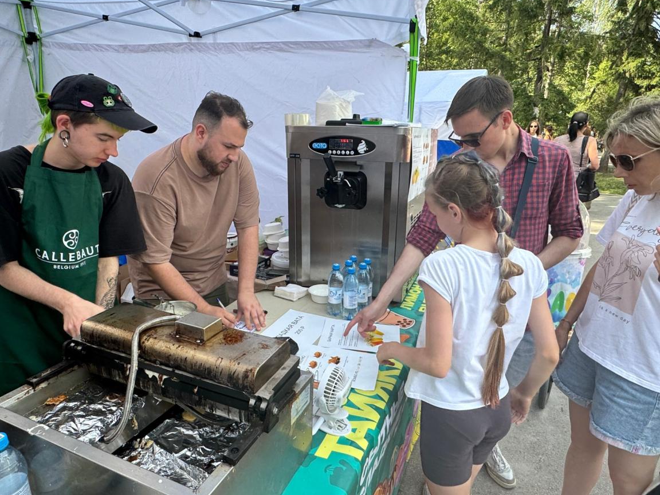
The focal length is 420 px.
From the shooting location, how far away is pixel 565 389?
1725 mm

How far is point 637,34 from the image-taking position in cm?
1484

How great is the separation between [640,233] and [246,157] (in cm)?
177

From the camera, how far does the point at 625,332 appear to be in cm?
145

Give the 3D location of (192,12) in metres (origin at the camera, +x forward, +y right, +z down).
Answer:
(4.20, -1.39, -2.35)

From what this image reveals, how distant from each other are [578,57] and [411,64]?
14.4 meters

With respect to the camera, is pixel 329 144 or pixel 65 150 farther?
pixel 329 144

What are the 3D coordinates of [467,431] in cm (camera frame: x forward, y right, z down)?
(134, 43, 58)

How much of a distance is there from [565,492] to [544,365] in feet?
2.99

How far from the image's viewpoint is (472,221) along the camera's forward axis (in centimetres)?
128

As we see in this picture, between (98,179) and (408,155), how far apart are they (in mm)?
1322

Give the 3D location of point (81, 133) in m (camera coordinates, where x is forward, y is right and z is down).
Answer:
(1.37, -0.81, -0.37)

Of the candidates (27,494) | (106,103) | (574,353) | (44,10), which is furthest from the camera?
(44,10)

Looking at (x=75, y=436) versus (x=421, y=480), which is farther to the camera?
(x=421, y=480)

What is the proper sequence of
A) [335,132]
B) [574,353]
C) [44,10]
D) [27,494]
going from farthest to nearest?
[44,10] > [335,132] > [574,353] > [27,494]

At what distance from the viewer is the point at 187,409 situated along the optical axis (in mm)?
1073

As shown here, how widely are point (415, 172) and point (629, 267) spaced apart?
1.02 m

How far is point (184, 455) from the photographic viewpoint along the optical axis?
98 centimetres

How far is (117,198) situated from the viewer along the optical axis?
1.62 metres

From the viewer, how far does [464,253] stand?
4.08 feet

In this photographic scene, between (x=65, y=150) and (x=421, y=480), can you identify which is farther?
(x=421, y=480)

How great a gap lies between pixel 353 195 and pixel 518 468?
1909 mm

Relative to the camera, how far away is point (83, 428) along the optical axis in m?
1.02
